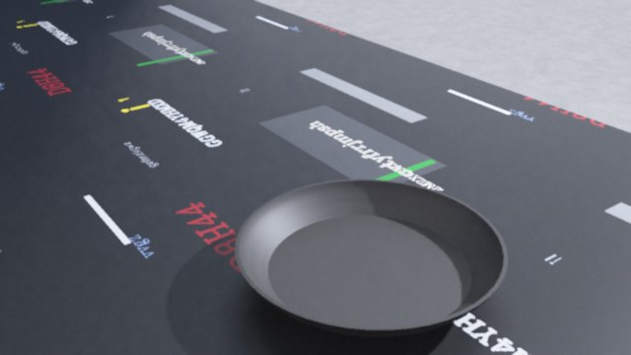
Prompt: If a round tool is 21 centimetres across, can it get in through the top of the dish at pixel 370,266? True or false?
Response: False

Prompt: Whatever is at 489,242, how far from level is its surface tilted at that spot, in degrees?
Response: Approximately 53°

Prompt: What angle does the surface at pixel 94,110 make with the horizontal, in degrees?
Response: Approximately 0°

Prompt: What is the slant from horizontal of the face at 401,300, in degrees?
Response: Approximately 0°

